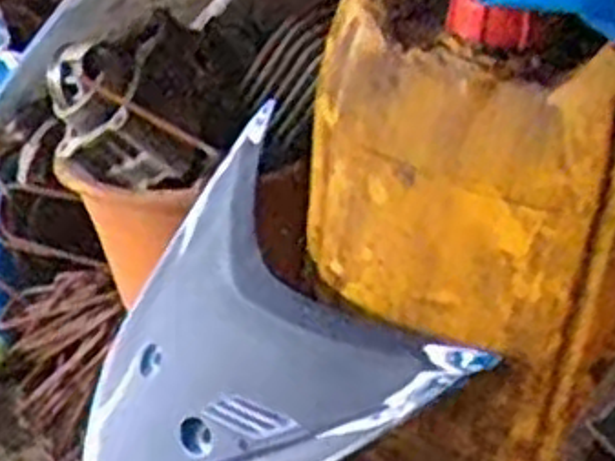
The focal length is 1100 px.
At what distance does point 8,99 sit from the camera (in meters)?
0.939

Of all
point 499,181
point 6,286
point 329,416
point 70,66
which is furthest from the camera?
point 6,286

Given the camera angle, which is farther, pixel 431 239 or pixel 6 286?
pixel 6 286

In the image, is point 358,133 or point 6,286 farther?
point 6,286

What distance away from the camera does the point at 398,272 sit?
73.8 centimetres

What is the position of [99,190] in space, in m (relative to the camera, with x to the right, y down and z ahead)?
(-0.178, -0.034, 0.926)

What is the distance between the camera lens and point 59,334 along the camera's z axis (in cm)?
112.3

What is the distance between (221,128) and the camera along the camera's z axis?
947 millimetres

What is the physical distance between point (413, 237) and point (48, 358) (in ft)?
1.795

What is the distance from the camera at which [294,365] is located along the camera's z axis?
75.5 cm

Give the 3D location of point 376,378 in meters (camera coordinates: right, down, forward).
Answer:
(0.045, 0.098, 0.738)

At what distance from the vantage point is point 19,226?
3.711ft

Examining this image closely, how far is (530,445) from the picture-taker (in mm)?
755

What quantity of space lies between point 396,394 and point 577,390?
0.114 metres

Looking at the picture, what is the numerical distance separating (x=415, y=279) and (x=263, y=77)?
227mm

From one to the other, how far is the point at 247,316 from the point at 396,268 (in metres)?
0.110

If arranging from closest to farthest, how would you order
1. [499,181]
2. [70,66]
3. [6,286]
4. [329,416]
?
[499,181]
[329,416]
[70,66]
[6,286]

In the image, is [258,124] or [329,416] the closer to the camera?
[329,416]

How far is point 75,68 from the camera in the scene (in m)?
0.840

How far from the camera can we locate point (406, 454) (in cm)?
82.2

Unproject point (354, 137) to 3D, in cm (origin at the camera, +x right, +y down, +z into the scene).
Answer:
(3.0, -6.0, 71.1)

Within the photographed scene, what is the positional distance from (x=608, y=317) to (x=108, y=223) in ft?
1.476

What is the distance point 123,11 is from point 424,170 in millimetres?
326
